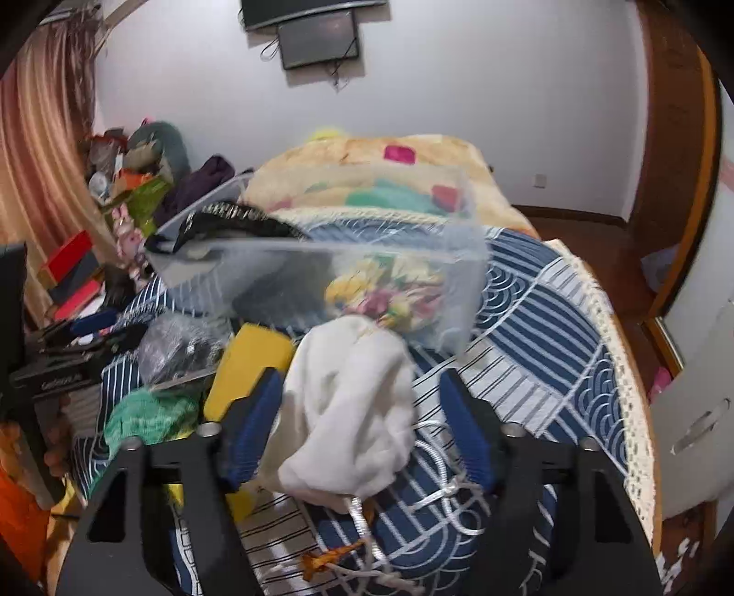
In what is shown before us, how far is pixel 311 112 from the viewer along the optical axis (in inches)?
48.44

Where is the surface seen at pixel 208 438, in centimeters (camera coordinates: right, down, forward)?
(-4.4, 3.9, 6.7)

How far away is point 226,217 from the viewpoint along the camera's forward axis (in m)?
0.159

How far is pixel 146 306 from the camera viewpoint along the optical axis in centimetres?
24.2

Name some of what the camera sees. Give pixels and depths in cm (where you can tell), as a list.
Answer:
- clear bin [320, 271]
- white cloth [348, 404]: 9.5 cm

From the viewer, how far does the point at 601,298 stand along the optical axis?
0.615ft

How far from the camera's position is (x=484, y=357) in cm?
16.1

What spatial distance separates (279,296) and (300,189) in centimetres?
20.8

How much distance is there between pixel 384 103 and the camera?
3.886 feet

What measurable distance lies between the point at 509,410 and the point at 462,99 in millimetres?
1560

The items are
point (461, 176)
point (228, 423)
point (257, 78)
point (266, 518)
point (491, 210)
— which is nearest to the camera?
point (228, 423)

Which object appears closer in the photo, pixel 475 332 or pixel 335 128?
pixel 475 332

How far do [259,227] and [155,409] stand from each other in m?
0.131

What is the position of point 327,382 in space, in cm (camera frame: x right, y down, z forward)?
(-1.3, 3.2, 11.6)

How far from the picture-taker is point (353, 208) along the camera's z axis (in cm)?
32.9

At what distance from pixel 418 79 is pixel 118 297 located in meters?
1.542

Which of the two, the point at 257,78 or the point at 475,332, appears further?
the point at 257,78

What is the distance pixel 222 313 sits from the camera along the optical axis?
0.208m
